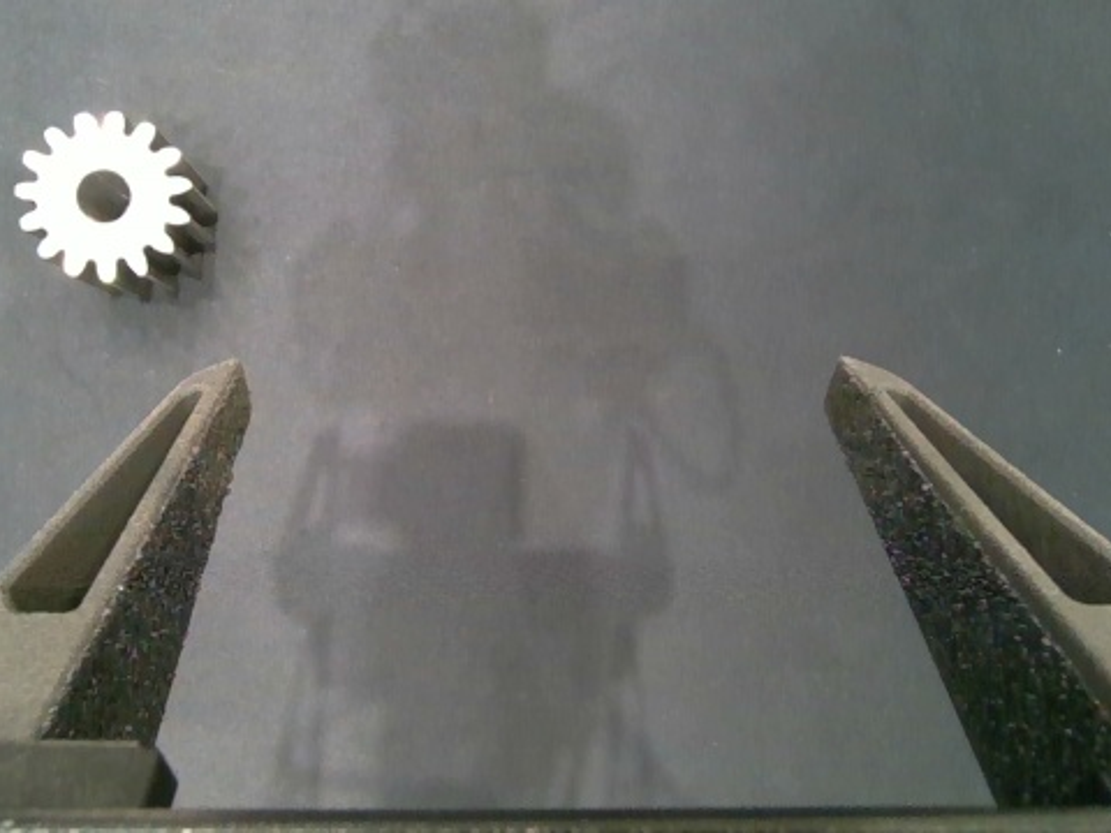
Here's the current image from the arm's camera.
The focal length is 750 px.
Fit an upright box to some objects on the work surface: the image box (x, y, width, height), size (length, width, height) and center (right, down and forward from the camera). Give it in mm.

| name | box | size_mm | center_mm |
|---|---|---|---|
| silver metal gear | [14, 111, 204, 190] | [52, 48, 30] | [-134, -64, 221] |

